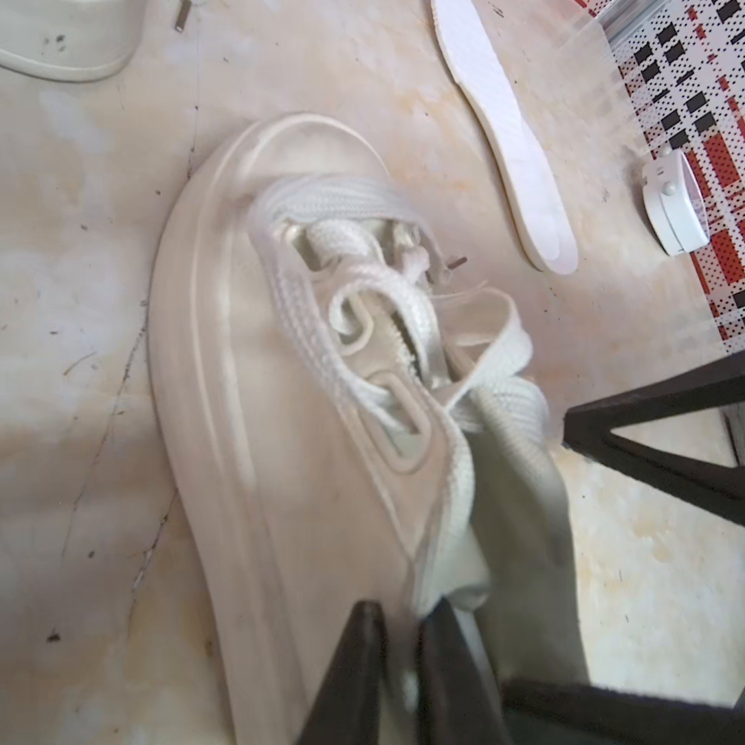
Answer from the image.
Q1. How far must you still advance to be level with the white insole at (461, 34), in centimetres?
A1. 36.6 cm.

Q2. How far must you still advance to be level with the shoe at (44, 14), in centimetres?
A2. 10.5 cm.

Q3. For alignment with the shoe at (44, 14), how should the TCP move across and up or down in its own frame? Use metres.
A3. 0.106 m to the left, 0.112 m up.

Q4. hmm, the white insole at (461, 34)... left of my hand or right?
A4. Right.

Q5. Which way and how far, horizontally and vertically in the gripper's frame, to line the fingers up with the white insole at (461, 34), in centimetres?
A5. 5.1 cm to the right, 13.8 cm up.

